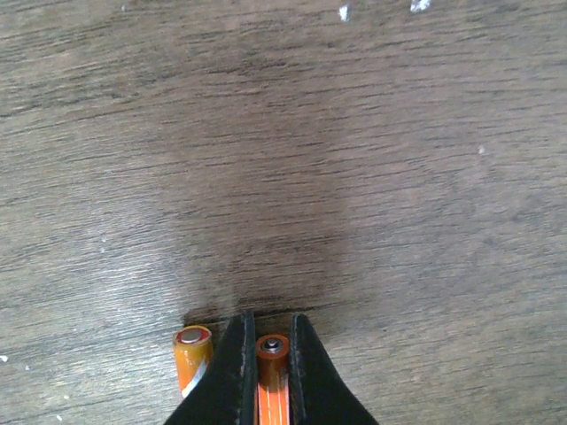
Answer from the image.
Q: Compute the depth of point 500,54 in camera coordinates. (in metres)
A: 0.081 metres
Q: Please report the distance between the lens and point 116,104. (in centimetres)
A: 8.1 centimetres
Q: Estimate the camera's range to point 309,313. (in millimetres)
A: 99 millimetres
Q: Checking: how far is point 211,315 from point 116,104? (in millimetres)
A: 60 millimetres
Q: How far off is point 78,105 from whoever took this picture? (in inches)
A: 3.2 inches
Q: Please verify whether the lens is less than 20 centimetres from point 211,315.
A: yes
